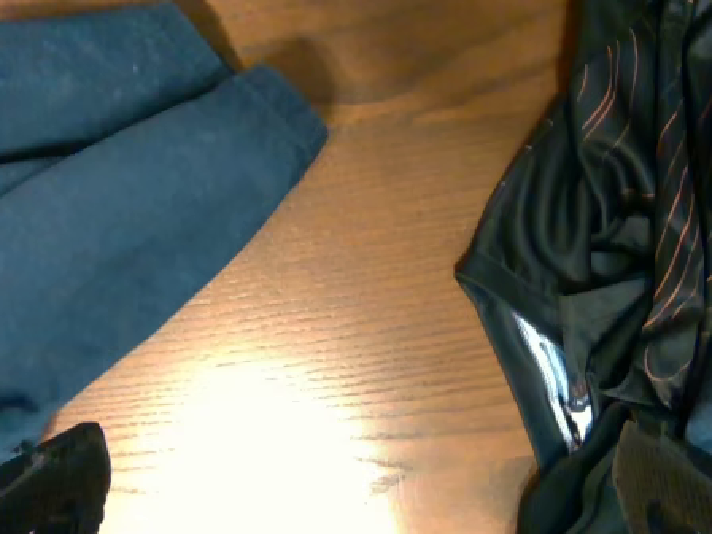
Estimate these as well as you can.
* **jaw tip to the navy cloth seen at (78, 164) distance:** 0.221 m.
